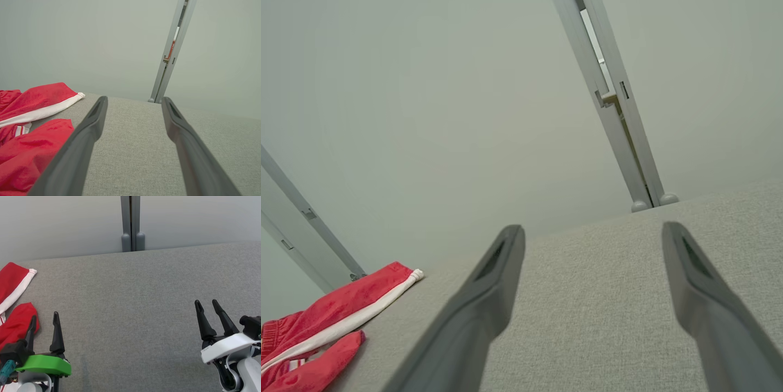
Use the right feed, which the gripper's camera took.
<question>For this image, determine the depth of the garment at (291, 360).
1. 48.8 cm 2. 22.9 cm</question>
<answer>1.</answer>
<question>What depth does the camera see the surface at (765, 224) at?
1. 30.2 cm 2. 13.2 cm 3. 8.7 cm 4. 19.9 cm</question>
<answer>1.</answer>
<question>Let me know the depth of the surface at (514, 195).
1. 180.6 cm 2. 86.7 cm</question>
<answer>2.</answer>
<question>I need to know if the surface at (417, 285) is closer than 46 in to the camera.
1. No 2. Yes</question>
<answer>2.</answer>
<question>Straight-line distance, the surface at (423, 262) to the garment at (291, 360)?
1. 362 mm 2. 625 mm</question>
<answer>2.</answer>
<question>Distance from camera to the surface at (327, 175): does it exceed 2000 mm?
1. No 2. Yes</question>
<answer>1.</answer>
